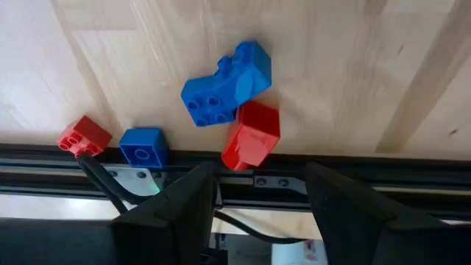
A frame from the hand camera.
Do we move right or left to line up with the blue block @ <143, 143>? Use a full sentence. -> From the hand's current position, the blue block @ <143, 143> is to the left.
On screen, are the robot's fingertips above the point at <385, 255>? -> Yes.
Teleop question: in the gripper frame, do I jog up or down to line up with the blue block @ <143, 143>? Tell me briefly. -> Shift down.
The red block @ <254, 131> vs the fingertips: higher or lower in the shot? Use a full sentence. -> The red block @ <254, 131> is higher in the shot.
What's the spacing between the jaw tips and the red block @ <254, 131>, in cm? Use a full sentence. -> The Euclidean distance from the gripper fingertips to the red block @ <254, 131> is 6.5 cm.
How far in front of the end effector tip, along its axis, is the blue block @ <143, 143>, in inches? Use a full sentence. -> The approach depth from the fingertips to the blue block @ <143, 143> is about 3.6 in.
